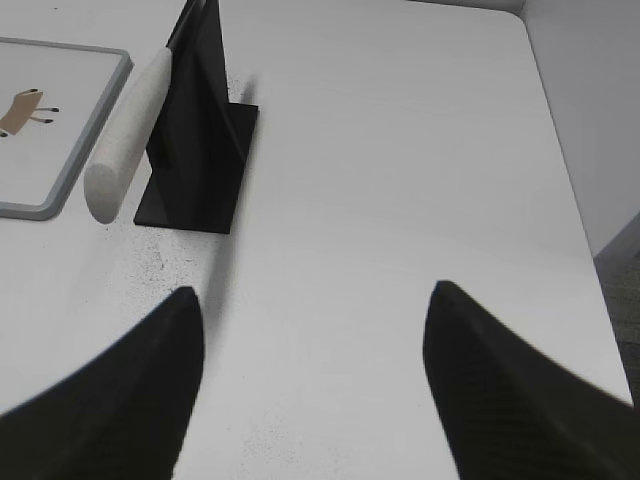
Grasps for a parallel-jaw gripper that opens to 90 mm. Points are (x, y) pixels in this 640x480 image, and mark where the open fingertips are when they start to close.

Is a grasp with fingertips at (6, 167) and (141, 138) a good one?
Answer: No

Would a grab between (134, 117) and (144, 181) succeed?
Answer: No

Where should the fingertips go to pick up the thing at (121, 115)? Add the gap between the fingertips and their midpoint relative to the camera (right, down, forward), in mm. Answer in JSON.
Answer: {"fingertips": [[110, 107], [203, 122]], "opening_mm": 60, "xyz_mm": [-105, -68, 314]}

